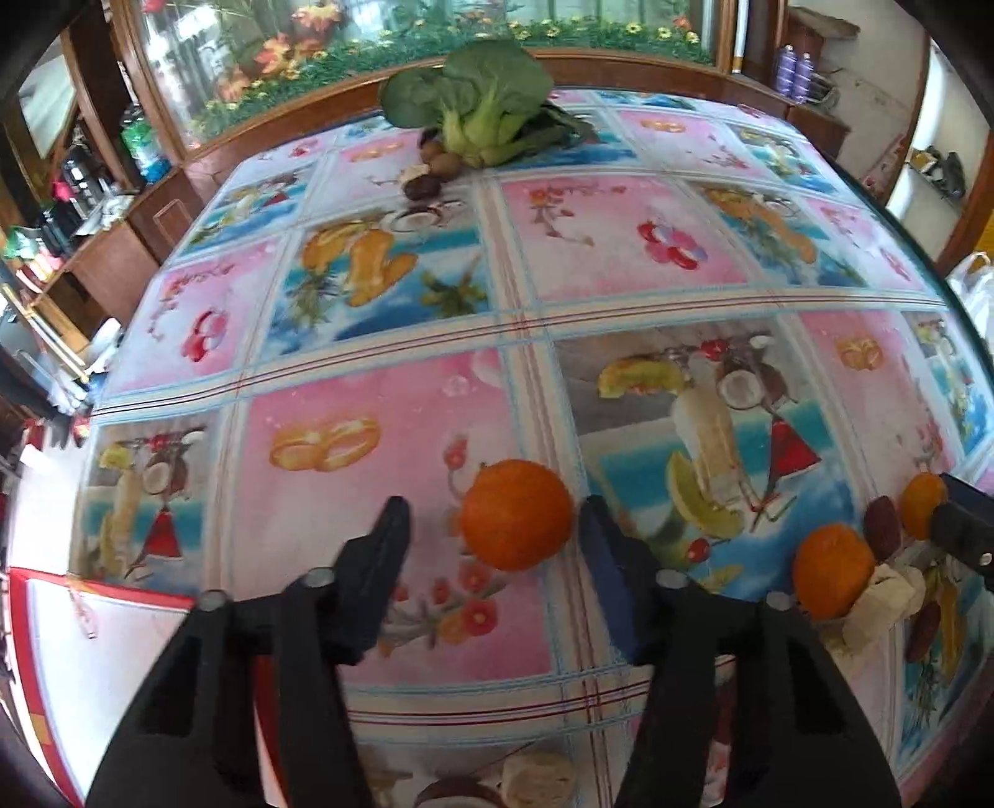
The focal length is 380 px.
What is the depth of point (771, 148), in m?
0.276
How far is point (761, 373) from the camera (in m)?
0.144
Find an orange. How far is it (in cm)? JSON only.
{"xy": [515, 517], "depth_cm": 9.8}
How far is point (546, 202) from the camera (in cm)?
21.6
